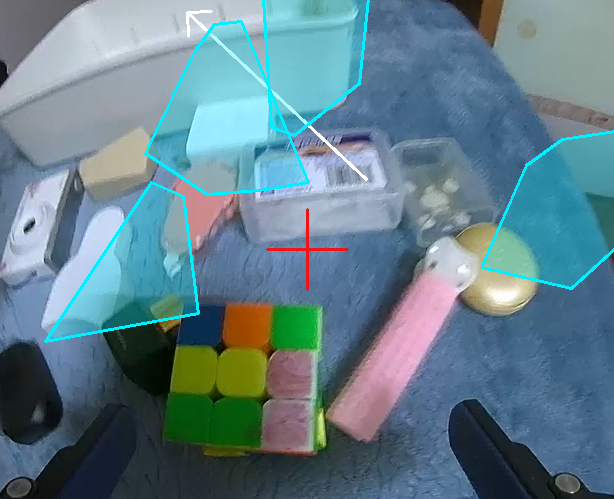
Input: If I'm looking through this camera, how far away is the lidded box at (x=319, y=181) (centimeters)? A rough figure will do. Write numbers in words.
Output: nineteen centimetres
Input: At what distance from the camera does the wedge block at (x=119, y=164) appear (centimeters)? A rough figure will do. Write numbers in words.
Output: twenty-four centimetres
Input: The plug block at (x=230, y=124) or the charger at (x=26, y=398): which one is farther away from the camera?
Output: the plug block
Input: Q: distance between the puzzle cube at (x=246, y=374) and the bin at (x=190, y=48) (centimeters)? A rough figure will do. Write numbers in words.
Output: twenty centimetres
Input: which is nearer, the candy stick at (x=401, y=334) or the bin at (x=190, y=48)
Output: the candy stick
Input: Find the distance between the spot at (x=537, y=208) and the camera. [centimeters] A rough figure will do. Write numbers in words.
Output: twenty-two centimetres
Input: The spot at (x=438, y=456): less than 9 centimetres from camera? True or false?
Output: false
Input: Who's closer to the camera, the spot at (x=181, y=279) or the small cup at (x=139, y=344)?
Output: the small cup at (x=139, y=344)
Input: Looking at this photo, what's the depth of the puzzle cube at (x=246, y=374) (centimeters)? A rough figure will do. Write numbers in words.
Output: twelve centimetres
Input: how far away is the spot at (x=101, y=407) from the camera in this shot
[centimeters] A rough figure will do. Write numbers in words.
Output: seventeen centimetres
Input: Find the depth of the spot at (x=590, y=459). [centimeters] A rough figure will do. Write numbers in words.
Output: thirteen centimetres
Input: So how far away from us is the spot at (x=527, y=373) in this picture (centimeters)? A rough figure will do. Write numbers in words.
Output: sixteen centimetres
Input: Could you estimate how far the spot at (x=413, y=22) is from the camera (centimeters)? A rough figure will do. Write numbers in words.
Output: thirty-seven centimetres
